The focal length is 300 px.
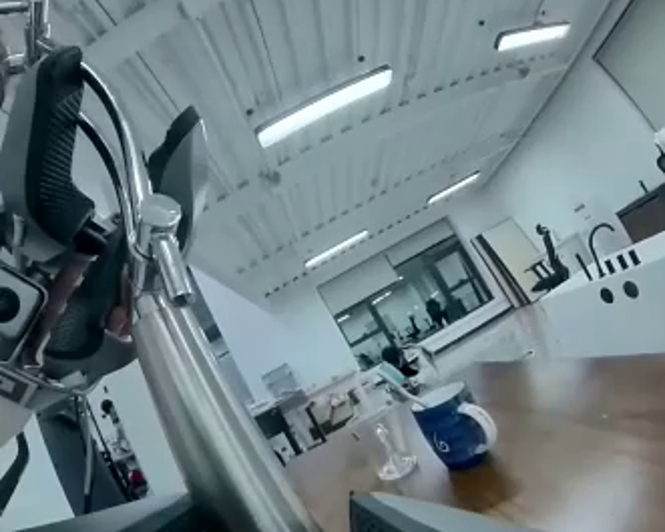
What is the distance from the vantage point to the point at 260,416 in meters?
1.434

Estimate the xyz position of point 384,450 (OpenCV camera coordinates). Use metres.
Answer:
(0.080, 0.246, 0.365)

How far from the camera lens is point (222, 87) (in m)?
1.975

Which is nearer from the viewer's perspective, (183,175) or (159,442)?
(183,175)

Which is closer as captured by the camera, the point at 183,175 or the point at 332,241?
the point at 183,175

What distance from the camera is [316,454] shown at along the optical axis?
25.31 inches

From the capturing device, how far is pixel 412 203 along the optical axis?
188.67 inches

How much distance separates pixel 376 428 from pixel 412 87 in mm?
3434

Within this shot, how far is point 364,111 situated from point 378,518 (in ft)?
11.067

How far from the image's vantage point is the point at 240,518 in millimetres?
60

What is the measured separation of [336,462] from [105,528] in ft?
1.932

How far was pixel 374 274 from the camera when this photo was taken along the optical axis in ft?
16.392

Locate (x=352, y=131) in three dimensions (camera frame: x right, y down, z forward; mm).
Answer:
(229, -1388, 3166)

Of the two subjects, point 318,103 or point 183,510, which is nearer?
point 183,510

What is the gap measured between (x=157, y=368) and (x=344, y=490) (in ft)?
1.440

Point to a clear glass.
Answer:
(390, 444)

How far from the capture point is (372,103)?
2.970m

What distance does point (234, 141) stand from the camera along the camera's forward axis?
97.10 inches
